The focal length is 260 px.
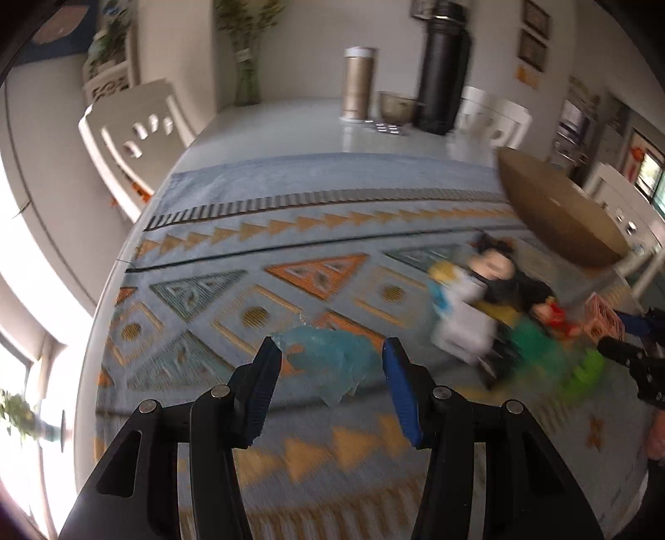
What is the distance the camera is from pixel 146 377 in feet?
0.406

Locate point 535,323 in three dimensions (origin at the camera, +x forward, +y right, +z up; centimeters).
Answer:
(15.5, 16.7, -3.8)

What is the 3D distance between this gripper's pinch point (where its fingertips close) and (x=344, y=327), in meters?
0.033

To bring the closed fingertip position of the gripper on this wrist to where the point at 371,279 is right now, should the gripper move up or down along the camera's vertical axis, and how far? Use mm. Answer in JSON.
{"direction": "up", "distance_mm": 33}

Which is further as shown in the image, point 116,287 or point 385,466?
point 116,287

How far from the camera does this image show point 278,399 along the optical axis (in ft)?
0.419

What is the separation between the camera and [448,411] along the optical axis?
6.3cm

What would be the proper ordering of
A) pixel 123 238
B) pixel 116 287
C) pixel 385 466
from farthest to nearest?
pixel 123 238 > pixel 116 287 > pixel 385 466

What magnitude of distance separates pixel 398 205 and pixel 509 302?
154 mm

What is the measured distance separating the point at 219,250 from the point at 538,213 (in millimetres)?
328

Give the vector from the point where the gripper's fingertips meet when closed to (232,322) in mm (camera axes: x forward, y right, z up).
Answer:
(28, -64, 5)

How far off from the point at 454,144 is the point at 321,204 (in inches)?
17.73

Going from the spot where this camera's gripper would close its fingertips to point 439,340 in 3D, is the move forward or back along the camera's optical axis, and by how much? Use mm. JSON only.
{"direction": "forward", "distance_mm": 21}

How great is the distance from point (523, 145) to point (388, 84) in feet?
1.809

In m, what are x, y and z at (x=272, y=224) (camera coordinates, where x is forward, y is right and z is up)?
(0.228, -0.053, 0.048)

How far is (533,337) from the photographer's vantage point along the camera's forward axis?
0.422ft

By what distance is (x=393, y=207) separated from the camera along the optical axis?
26.0 centimetres

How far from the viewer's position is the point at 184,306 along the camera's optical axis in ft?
0.534

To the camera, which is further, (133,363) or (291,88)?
(291,88)

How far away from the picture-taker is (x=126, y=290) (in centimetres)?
16.6

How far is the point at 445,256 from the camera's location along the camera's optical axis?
21.4 cm

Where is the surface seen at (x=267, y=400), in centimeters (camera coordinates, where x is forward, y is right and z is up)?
(8.5, -2.3, -4.5)

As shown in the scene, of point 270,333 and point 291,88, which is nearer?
point 270,333

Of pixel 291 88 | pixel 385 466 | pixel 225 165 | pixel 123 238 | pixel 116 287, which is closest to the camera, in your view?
pixel 385 466

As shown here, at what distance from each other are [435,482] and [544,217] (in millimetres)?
284

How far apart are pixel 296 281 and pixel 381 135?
1.363ft

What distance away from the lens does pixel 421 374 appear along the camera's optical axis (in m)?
0.083
